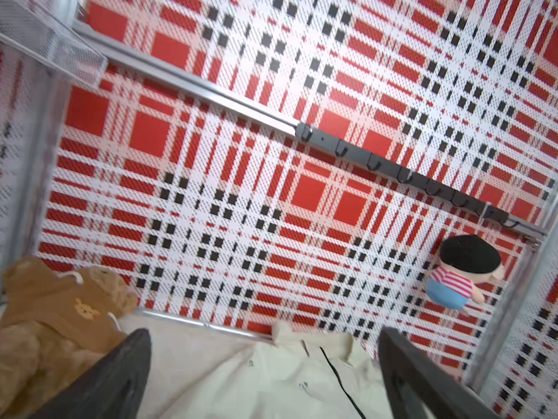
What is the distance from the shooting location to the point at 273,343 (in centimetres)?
50.0

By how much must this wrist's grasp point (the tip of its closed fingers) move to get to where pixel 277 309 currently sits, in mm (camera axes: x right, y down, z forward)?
(0, 195, 523)

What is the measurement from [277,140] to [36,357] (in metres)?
0.479

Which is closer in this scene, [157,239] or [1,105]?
[1,105]

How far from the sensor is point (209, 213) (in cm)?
52.1

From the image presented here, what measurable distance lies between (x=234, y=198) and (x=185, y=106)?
20.3 cm

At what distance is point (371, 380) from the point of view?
1.656 feet

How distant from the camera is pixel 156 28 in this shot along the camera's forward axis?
414 millimetres

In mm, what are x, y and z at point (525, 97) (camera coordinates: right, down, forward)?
(612, -262, 628)

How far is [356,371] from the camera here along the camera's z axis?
522 mm

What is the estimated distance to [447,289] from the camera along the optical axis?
586 millimetres

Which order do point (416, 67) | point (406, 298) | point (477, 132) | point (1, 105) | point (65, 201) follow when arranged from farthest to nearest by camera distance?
point (406, 298)
point (477, 132)
point (416, 67)
point (65, 201)
point (1, 105)

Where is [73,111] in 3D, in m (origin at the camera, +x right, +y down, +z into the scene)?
(-0.387, -0.172, 0.413)

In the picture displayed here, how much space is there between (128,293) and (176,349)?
13.5cm

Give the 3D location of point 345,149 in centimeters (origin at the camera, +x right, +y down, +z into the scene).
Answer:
(13.8, -11.9, 50.8)

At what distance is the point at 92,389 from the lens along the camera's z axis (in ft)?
0.202

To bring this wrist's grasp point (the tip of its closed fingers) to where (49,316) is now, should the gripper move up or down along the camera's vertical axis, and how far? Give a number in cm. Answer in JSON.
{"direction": "down", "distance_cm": 7.6}

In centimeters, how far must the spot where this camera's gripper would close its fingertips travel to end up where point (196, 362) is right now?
41.3

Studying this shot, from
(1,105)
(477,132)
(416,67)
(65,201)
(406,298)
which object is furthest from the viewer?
(406,298)

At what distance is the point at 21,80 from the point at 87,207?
8.67 inches

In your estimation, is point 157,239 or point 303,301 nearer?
point 157,239

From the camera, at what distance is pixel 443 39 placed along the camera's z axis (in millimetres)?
548

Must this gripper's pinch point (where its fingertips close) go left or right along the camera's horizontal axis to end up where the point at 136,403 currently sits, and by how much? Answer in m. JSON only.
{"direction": "left", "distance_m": 0.045}

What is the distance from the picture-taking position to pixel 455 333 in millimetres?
736

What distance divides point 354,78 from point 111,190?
56.3cm

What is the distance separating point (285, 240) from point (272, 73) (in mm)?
347

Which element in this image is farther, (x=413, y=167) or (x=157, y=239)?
(x=413, y=167)
